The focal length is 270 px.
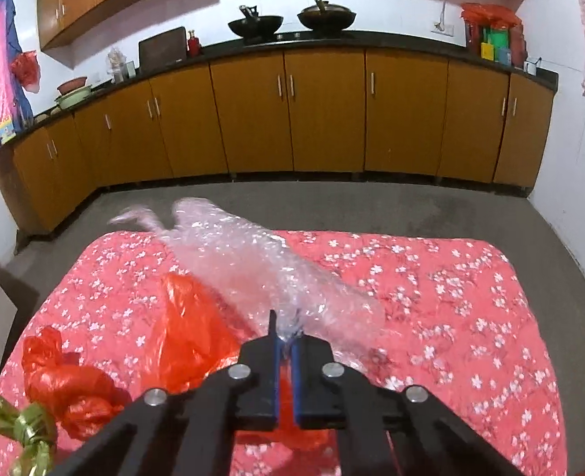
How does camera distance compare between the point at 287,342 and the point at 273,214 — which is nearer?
the point at 287,342

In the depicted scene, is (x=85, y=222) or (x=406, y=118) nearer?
(x=406, y=118)

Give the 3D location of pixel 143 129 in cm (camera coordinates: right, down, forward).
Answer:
(-89.5, -67.0, 137.0)

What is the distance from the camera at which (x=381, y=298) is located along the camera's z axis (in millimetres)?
212

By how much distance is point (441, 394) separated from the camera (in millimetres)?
139

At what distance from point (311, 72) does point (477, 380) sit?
4.300 feet

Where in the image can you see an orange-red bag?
(189, 338)

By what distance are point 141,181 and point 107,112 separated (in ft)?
1.912

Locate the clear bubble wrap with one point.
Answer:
(251, 265)

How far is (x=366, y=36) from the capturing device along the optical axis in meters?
1.336

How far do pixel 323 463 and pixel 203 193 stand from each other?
60.87 inches

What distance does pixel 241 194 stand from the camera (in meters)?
1.452

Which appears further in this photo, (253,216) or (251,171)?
(251,171)

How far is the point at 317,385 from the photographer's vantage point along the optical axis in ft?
0.241

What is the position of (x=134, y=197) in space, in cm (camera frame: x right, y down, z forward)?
(-107.0, -28.9, 159.5)

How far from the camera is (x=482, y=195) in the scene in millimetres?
1294

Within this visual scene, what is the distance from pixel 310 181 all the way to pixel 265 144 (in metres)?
0.325

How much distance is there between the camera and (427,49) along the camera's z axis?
36.39 inches

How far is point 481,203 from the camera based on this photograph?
123.0 cm
